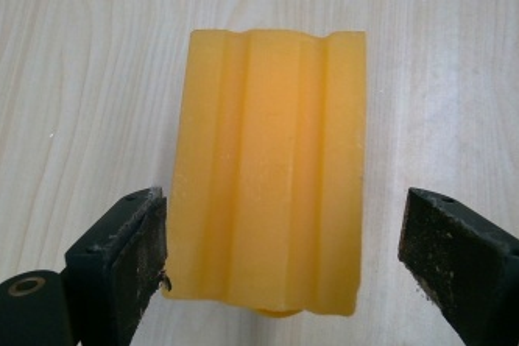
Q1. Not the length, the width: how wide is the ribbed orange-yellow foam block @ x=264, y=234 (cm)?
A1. From the image, the width of the ribbed orange-yellow foam block @ x=264, y=234 is estimated at 6.8 cm.

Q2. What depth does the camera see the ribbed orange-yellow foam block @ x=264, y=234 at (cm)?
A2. Along the camera's viewing axis, the ribbed orange-yellow foam block @ x=264, y=234 is 11.9 cm out.

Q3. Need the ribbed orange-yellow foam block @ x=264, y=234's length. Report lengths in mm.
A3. At full length, the ribbed orange-yellow foam block @ x=264, y=234 measures close to 104 mm.

